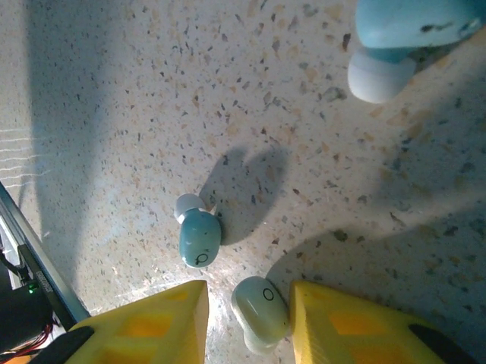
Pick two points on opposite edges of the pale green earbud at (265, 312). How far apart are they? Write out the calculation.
Real span: about 1.6 cm
Opposite edges: (239, 322), (285, 305)
Apparent span = sqrt((285 - 239)^2 + (322 - 305)^2) = 49 px
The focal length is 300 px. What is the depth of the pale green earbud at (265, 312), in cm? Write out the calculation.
Distance from the camera = focal length * real span / apparent span = 300 * 1.6 / 49 = 9.8 cm
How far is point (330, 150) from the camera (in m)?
0.077
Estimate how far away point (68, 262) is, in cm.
27.9
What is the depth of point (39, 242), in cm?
35.5
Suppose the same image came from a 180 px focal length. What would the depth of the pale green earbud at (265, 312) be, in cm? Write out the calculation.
Distance from the camera = focal length * real span / apparent span = 180 * 1.6 / 49 = 5.9 cm
